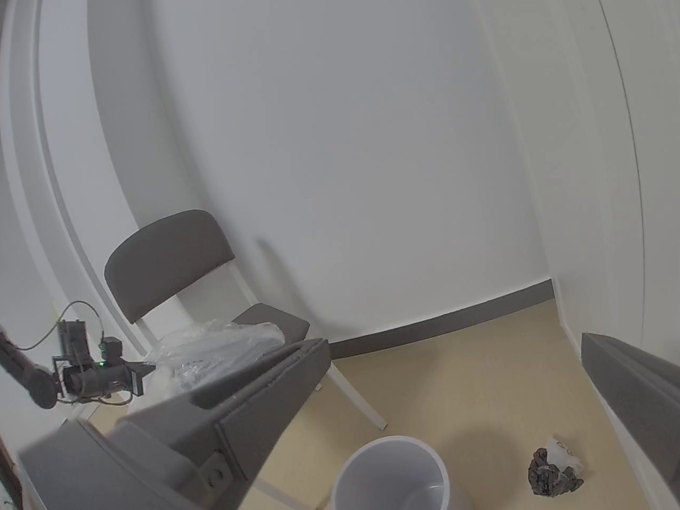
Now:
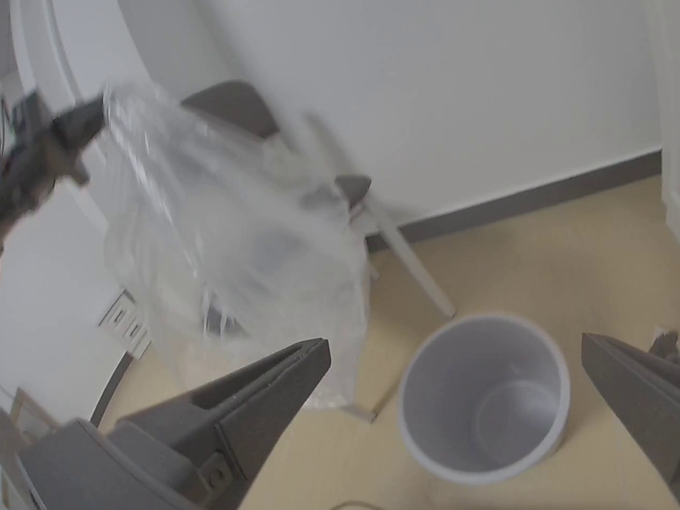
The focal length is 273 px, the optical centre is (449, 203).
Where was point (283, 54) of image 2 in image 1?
[240, 187]
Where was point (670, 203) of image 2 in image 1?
[565, 330]
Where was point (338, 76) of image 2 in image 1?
[287, 214]
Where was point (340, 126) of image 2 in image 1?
[288, 254]
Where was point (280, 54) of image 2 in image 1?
[238, 187]
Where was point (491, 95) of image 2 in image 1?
[415, 239]
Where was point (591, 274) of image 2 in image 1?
[501, 390]
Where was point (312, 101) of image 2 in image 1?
[264, 231]
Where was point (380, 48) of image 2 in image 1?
[323, 196]
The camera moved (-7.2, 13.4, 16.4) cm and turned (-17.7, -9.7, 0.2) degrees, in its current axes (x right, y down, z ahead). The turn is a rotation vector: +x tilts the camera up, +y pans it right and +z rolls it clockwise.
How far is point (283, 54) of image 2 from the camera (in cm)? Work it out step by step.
Match in image 1: (240, 187)
Lens distortion: too large to triangulate
Depth by eye: about 66.1 cm
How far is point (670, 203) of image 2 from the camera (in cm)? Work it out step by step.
Match in image 1: (565, 330)
Lens distortion: too large to triangulate
Depth by eye: about 52.9 cm
